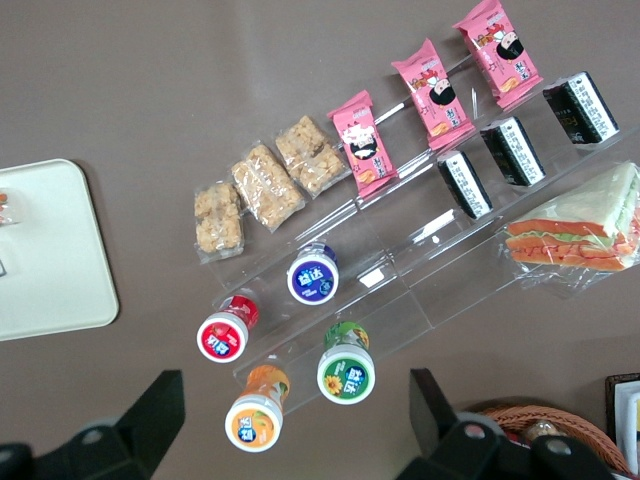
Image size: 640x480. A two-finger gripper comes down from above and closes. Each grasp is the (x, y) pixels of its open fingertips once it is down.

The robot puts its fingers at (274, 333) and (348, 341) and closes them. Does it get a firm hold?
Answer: No

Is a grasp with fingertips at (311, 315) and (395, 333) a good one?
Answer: No

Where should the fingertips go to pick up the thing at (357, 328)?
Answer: [[309, 362], [382, 364]]

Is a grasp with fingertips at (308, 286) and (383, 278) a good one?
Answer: No

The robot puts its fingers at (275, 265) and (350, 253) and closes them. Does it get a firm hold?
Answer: Yes

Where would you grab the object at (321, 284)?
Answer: [[283, 262], [346, 283]]

